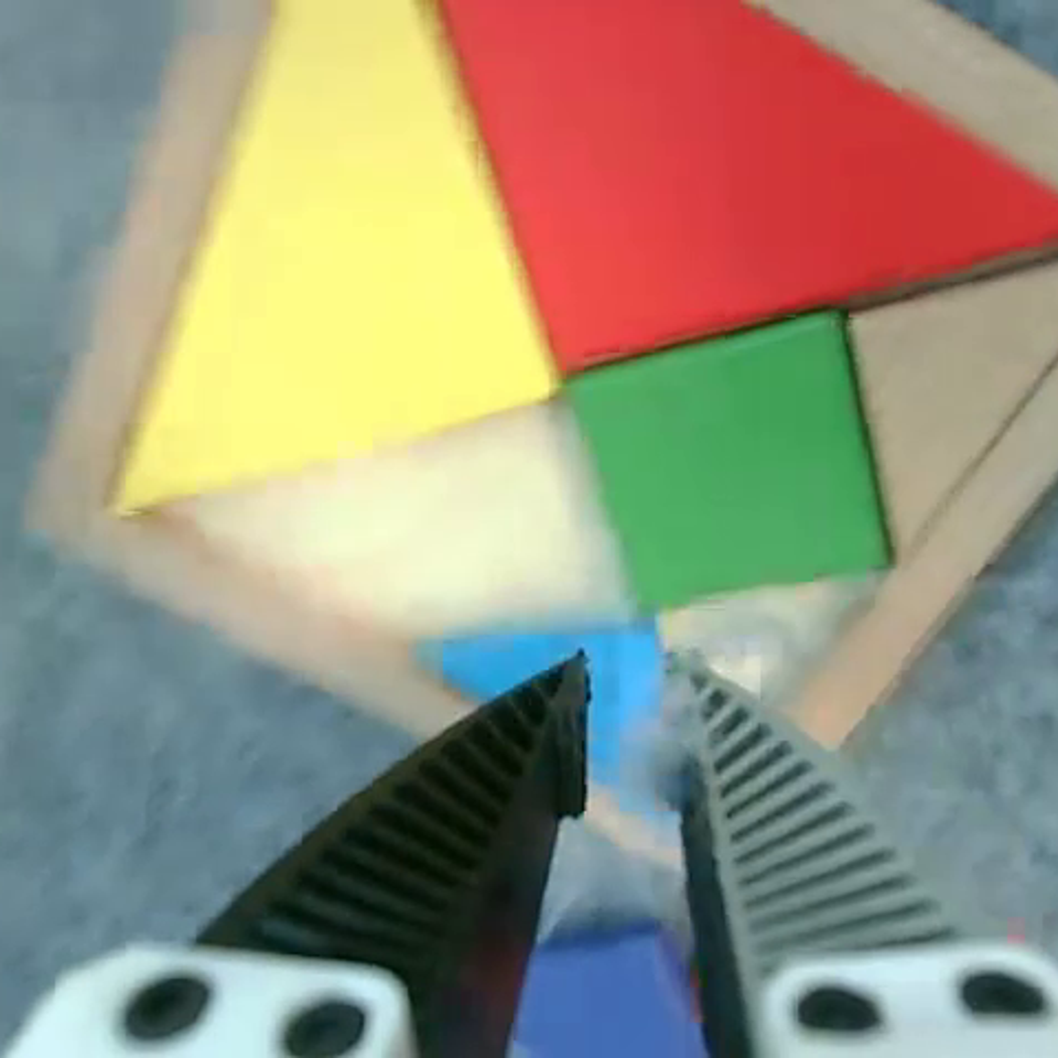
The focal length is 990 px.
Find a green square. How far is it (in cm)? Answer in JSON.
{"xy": [728, 452], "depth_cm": 13.0}
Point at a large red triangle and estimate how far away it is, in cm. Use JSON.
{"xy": [728, 153], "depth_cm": 11.7}
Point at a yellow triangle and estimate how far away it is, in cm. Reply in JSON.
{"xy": [344, 265], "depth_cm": 12.6}
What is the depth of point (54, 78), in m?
0.129
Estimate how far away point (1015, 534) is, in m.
0.141
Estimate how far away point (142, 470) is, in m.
0.142
